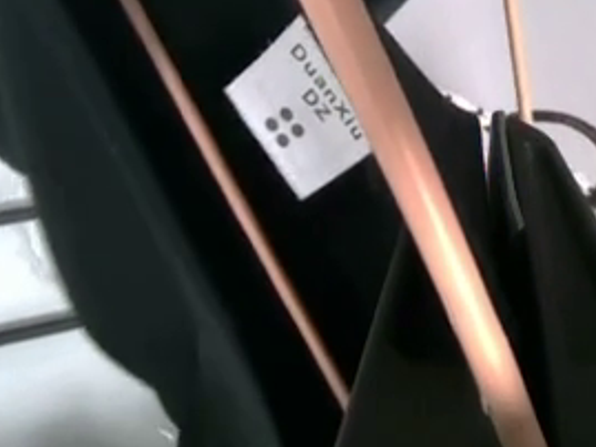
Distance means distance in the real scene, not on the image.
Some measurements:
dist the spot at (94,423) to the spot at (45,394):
7.3 cm
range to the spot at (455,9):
125.3 cm
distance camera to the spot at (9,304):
102.0 cm
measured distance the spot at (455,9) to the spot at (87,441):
89.5 cm
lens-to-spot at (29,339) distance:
102.1 cm
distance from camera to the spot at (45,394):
102.2 cm
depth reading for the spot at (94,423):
103.3 cm
